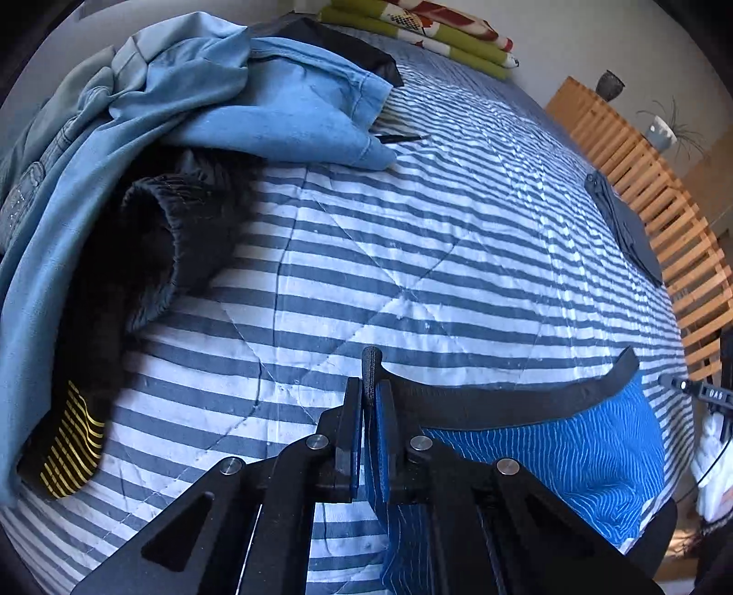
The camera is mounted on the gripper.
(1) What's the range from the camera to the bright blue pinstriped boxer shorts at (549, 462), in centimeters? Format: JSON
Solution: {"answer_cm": 15.3}
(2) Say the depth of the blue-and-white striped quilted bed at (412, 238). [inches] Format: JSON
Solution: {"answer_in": 8.5}
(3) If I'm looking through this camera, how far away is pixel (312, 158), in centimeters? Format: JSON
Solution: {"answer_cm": 19.5}
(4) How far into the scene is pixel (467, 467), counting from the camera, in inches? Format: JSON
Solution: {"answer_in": 2.5}
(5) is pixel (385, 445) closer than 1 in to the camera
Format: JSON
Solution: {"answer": false}
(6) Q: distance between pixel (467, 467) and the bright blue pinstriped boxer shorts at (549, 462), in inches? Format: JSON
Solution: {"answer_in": 6.1}
